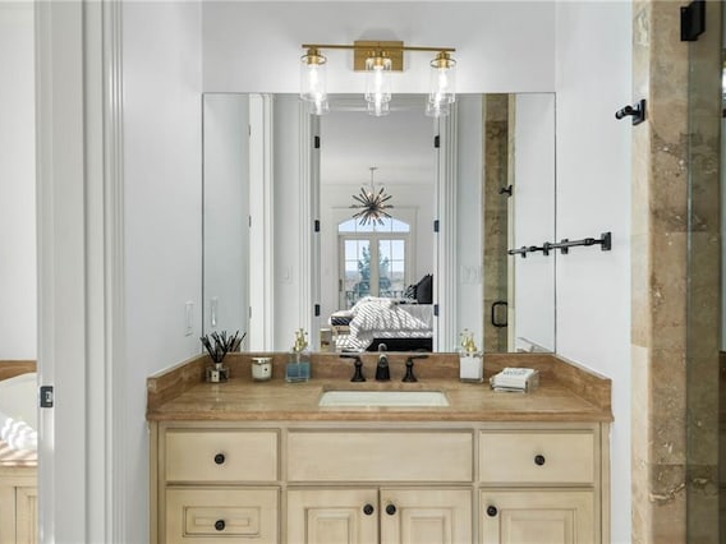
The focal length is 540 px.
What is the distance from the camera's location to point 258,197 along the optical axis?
241 cm

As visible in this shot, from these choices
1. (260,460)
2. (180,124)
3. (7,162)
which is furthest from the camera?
(7,162)

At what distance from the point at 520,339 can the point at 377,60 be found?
1296mm

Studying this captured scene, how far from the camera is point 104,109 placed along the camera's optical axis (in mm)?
1471

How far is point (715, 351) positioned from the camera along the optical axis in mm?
1294

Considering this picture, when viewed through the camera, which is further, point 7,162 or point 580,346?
point 7,162

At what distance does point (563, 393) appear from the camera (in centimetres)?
194

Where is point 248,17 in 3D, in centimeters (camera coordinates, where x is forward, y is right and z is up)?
(225, -47, 105)

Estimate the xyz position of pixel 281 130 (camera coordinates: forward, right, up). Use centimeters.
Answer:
(237, -35, 61)

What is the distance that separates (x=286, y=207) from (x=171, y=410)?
103cm

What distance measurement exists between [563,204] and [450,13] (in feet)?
3.04

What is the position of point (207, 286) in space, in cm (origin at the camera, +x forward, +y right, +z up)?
(227, -64, -6)

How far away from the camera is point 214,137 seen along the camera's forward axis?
7.56ft

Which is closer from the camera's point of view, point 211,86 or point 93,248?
point 93,248

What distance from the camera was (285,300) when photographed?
93.3 inches

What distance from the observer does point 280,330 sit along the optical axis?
234 cm

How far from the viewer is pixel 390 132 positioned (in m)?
2.33

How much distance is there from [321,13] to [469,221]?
1.07m

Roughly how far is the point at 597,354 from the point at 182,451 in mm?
1371

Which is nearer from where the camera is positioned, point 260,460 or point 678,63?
point 678,63

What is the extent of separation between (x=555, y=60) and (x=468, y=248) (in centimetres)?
85

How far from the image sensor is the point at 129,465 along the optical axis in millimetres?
1591

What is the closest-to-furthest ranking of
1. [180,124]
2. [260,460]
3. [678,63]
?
[678,63] < [260,460] < [180,124]
